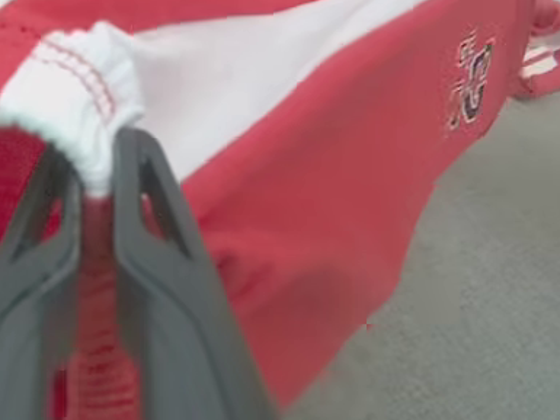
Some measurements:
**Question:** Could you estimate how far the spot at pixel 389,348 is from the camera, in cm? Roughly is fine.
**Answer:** It's roughly 28 cm from the lens.

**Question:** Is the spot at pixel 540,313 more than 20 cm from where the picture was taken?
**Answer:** yes

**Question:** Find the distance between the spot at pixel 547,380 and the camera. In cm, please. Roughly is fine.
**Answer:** Maybe 31 cm.

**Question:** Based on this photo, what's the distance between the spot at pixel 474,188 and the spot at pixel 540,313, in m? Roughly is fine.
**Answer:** About 0.08 m.

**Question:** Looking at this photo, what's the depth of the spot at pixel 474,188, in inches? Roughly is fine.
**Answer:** The spot at pixel 474,188 sits about 15 in away.

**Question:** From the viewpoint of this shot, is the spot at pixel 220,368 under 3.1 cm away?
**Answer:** no

